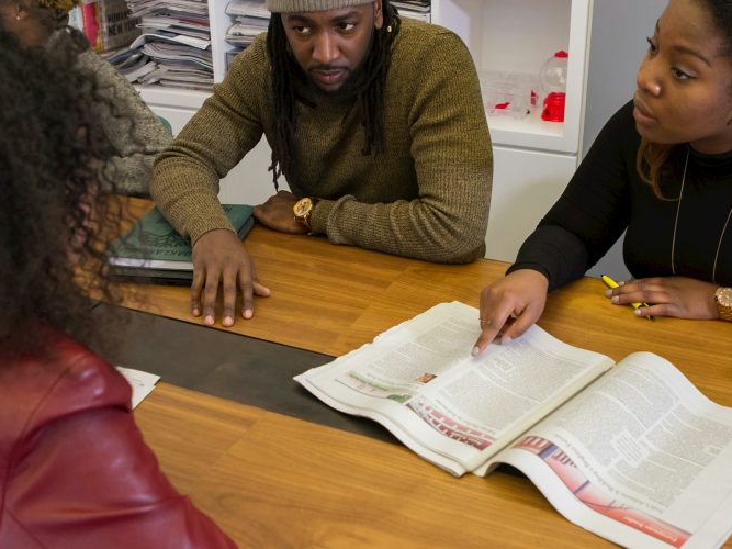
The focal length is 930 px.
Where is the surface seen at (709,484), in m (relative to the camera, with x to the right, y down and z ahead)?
(0.39, 0.24, 1.06)

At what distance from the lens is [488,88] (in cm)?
280

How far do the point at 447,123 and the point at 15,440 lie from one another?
3.81ft

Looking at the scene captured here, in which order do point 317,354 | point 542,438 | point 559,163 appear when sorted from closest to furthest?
1. point 542,438
2. point 317,354
3. point 559,163

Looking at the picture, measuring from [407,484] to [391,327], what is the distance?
15.1 inches

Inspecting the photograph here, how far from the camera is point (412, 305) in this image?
150 cm

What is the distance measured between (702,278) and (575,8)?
42.6 inches

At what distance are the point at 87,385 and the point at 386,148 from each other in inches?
46.9

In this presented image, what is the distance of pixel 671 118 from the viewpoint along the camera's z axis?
1427mm

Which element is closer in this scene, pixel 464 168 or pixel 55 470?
pixel 55 470

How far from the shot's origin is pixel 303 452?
1.14 meters

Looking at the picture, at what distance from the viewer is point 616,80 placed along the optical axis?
277cm

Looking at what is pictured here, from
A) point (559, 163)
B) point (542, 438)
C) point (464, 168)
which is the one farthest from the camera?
point (559, 163)

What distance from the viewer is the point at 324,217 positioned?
1.75 m

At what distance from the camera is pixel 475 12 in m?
2.75

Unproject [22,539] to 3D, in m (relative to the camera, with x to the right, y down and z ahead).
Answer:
(-0.27, 0.21, 0.73)

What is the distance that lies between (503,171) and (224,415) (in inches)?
63.5

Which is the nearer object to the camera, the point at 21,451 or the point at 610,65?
the point at 21,451

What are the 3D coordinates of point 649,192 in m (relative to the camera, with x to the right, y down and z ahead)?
(0.48, -0.14, 1.59)

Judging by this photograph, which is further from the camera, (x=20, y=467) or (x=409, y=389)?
(x=409, y=389)

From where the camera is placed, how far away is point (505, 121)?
105 inches

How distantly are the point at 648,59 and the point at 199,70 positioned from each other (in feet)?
6.07

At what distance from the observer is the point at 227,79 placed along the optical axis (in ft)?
6.26
